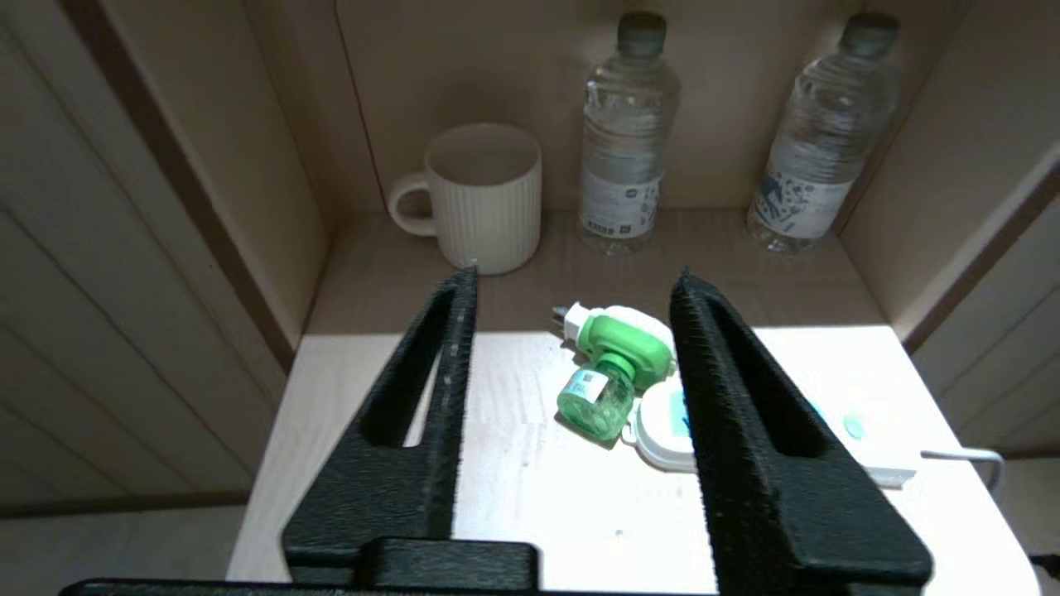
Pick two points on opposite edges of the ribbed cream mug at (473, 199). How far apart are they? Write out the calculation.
True size ≈ 12.0 cm
Edge pixels: (388, 199), (541, 199)
Apparent size = 541 - 388 = 153 px
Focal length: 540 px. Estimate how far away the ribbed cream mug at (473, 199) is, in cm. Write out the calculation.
Depth = focal length * true size / apparent size = 540 * 12.0 / 153 = 42.4 cm
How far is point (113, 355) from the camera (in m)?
0.715
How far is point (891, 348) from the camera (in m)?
0.405
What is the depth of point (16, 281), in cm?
61.4
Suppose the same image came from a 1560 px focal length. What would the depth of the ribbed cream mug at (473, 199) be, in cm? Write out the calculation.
Depth = focal length * true size / apparent size = 1560 * 12.0 / 153 = 122.4 cm
